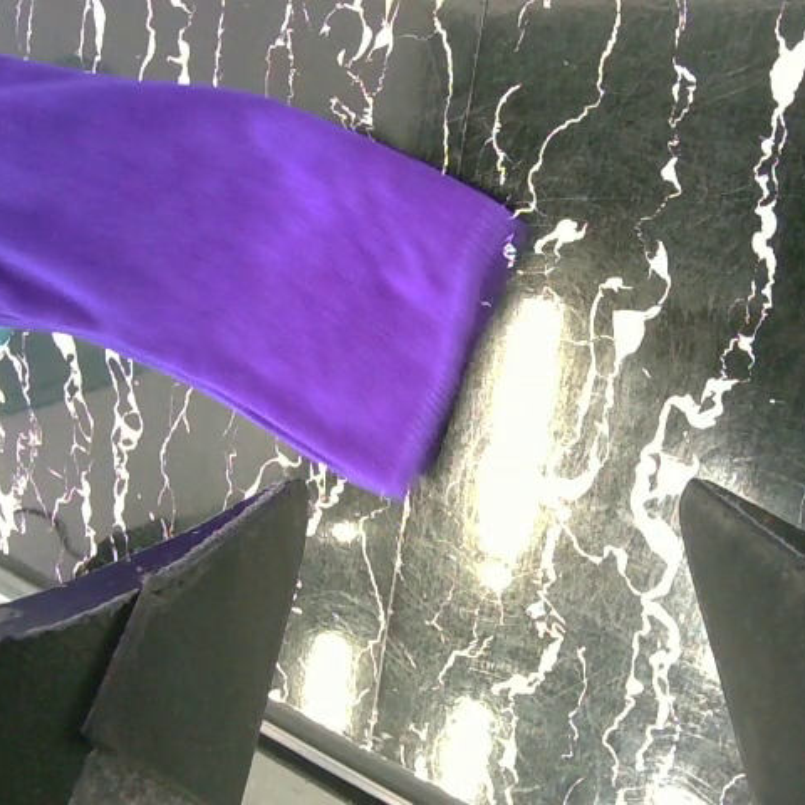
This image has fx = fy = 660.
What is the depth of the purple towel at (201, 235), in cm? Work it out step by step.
True span: about 13.1 cm
Edges: (148, 363), (260, 97)
Span in the image = sqrt((260 - 148)^2 + (363 - 97)^2) = 289 px
Distance = focal length * true span / span in the image = 660 * 13.1 / 289 = 29.9 cm
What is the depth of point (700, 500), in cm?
13.9
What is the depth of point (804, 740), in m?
0.092
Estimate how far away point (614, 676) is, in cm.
29.3
